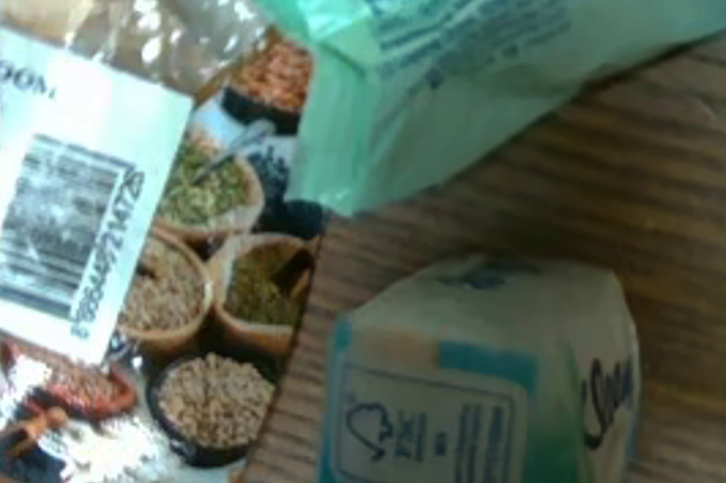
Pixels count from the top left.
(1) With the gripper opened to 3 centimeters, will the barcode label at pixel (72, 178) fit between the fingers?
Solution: Yep
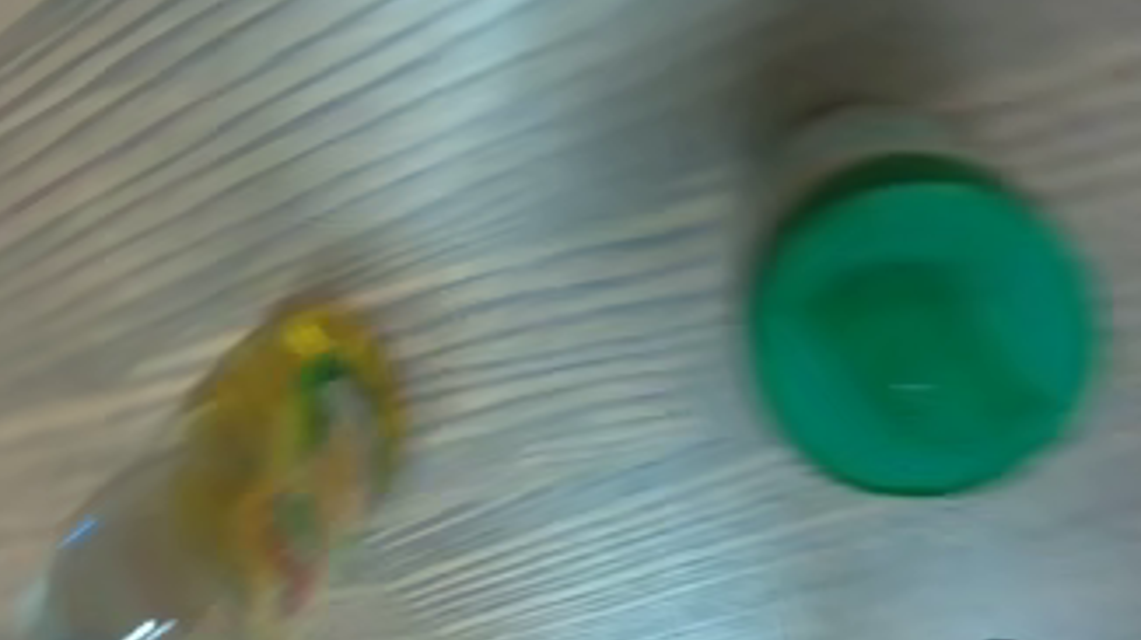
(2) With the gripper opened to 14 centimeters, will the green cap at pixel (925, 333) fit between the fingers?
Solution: Yep
